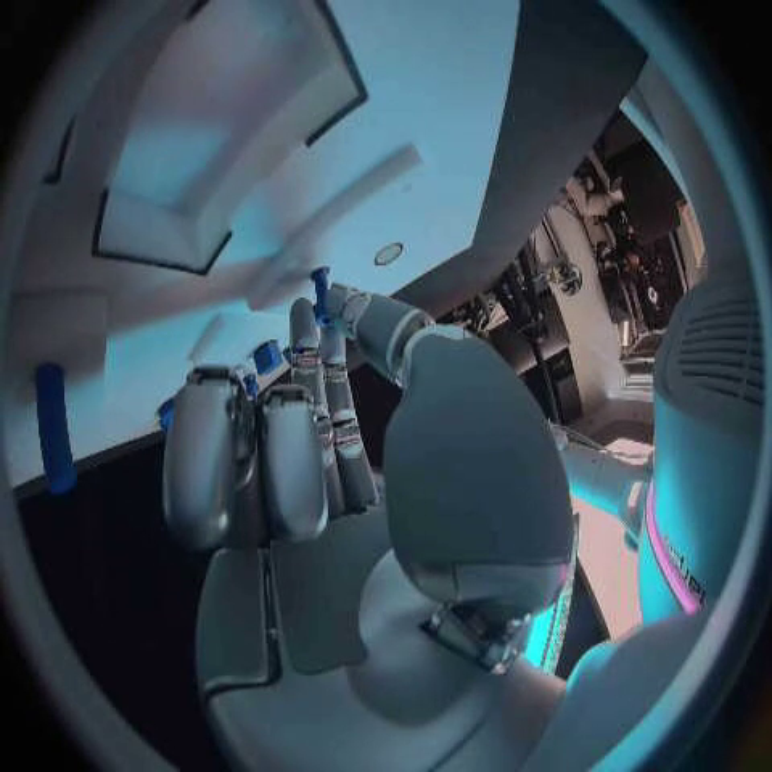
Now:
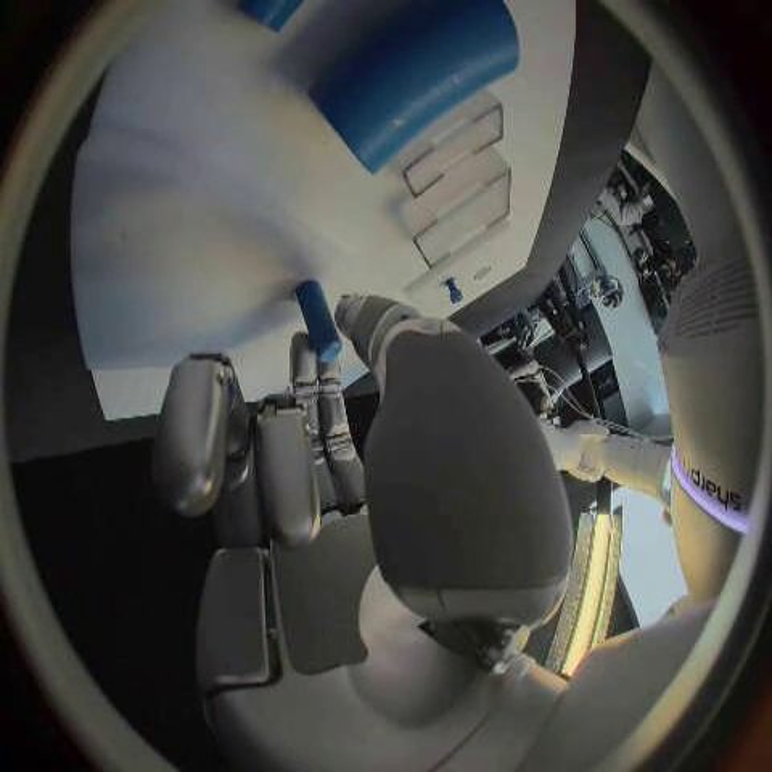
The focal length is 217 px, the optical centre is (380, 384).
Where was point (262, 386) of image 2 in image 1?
[124, 430]
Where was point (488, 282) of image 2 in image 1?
[411, 266]
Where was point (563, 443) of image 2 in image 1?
hidden
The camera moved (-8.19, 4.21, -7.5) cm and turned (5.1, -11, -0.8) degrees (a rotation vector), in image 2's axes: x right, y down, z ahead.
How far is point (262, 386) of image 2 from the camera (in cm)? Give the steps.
Same point in image 1: (124, 430)
Lens distortion: too large to triangulate
Estimated depth ≈ 23.3 cm
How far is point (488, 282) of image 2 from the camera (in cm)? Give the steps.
Same point in image 1: (411, 266)
Lens distortion: too large to triangulate
Estimated depth ≈ 26.9 cm
